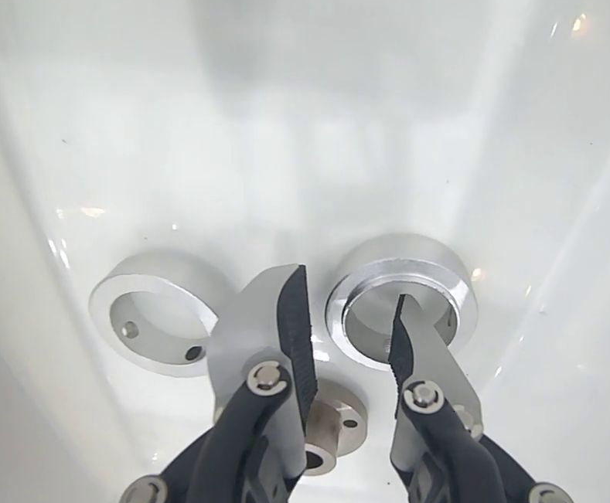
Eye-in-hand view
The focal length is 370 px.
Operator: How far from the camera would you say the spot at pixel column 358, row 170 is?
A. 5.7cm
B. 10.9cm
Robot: B
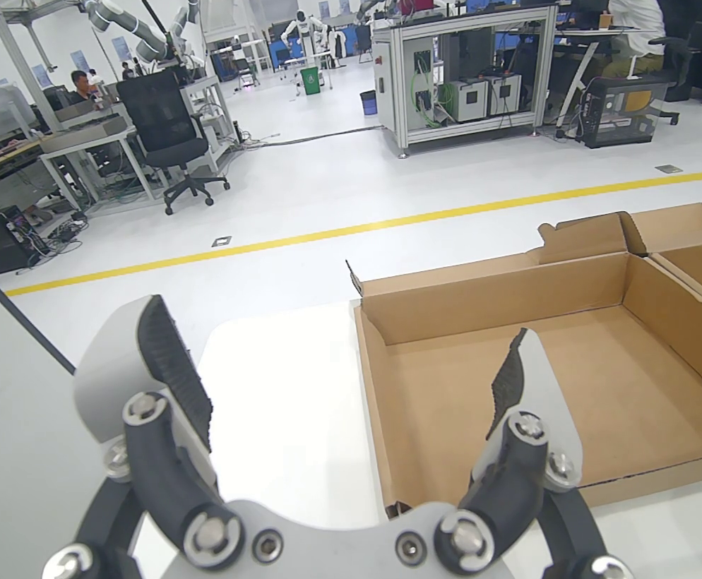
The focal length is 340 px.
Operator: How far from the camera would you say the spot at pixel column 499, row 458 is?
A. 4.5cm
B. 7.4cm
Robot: B
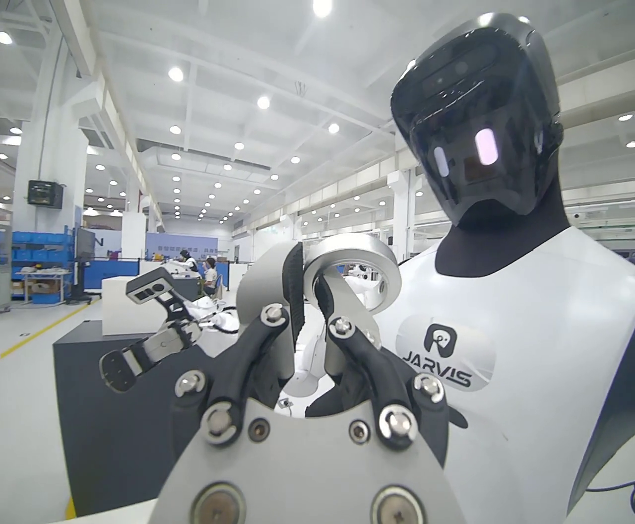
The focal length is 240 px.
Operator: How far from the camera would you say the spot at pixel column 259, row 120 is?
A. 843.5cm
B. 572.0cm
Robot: B
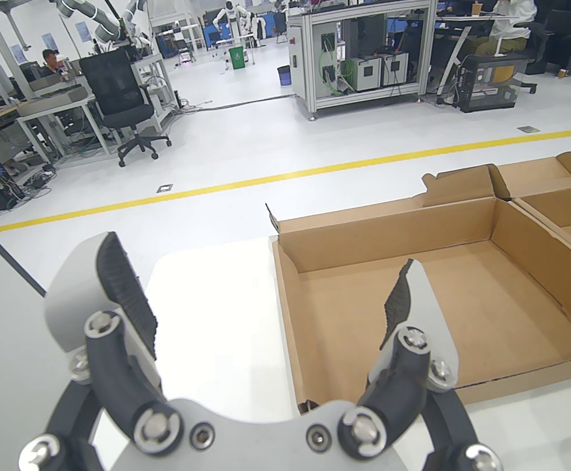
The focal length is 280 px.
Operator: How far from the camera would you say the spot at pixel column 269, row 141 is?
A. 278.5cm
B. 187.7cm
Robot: A
